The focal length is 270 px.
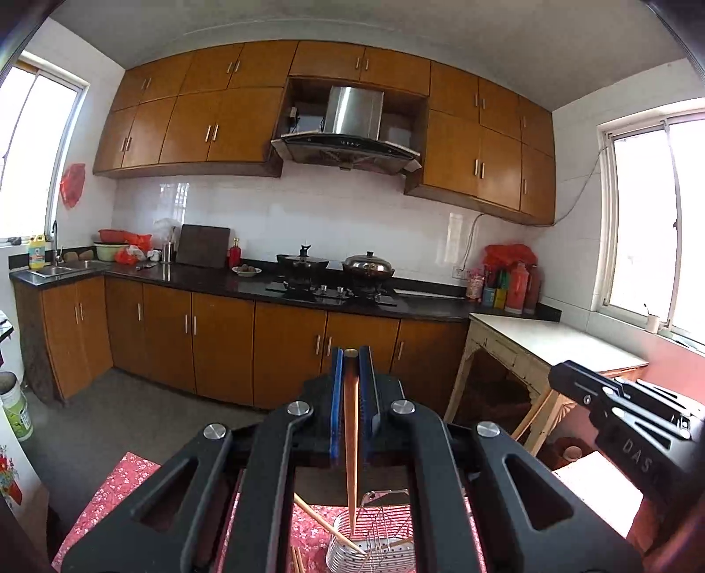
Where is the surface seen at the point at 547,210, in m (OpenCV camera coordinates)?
(1.440, -0.563, 1.568)

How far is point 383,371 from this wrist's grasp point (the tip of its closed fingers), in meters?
1.41

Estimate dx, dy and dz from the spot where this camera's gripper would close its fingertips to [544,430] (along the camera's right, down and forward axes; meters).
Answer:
(0.664, 0.462, 0.534)

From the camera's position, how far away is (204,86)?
1265mm

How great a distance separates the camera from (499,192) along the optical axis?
1525mm

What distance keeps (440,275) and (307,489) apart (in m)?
1.66

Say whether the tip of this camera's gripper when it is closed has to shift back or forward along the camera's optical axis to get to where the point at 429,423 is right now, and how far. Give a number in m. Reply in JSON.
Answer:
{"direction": "back", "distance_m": 0.062}

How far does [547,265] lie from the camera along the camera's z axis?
1.68m

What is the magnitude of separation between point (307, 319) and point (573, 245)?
1.80m

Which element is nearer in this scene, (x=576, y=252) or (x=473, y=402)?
(x=473, y=402)

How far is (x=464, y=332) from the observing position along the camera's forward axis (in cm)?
144.2

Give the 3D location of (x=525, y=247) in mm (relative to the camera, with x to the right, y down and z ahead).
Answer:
(1404, -318, 1859)

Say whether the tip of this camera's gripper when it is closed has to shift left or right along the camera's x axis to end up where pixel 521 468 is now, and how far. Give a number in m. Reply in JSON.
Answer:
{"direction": "right", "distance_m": 0.045}

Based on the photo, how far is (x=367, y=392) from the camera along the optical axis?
0.292 feet

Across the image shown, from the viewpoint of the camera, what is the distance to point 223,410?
1394mm

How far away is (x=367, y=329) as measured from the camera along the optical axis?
140.0cm

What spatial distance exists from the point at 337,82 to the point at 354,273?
1237 millimetres

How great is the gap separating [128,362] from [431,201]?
2465 mm

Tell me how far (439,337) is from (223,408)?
4.448ft

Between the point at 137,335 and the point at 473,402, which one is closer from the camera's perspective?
the point at 473,402

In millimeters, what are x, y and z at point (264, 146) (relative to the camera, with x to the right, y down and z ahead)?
(-514, -819, 1385)

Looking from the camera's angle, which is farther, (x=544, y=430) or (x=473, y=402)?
(x=473, y=402)

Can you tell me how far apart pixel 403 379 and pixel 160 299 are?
148.5 cm

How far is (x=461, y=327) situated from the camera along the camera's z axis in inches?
56.48

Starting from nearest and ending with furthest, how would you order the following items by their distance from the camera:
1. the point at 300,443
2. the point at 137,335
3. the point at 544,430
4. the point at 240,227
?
the point at 300,443 < the point at 544,430 < the point at 137,335 < the point at 240,227

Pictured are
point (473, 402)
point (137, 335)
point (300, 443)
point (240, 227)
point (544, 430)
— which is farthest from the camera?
point (240, 227)

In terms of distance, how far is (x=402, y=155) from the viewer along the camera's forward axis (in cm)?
138.8
